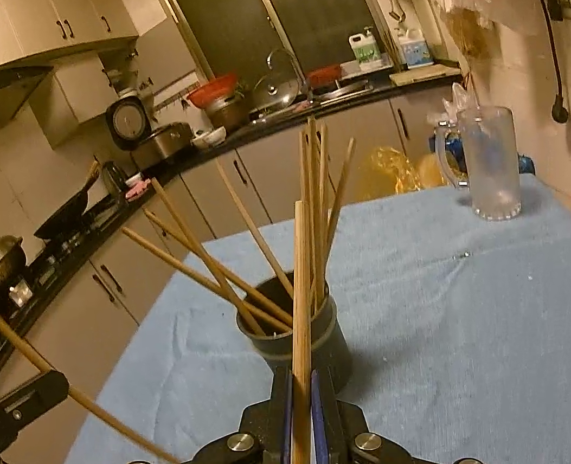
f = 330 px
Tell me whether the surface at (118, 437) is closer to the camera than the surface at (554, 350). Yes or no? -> No.
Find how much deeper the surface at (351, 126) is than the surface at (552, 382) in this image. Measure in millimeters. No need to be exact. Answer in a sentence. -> The surface at (351, 126) is farther by 1203mm.
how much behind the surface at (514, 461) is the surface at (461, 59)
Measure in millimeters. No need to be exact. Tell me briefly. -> Close to 907mm.
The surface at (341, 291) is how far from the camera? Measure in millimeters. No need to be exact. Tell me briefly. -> Close to 410mm.
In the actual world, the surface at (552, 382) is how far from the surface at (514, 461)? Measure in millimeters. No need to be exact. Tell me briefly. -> About 79mm, straight-line.
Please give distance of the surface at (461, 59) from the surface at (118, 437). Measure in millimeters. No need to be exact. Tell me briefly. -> 1511mm
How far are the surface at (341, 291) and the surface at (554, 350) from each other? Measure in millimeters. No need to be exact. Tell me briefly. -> Roughly 263mm in a straight line.
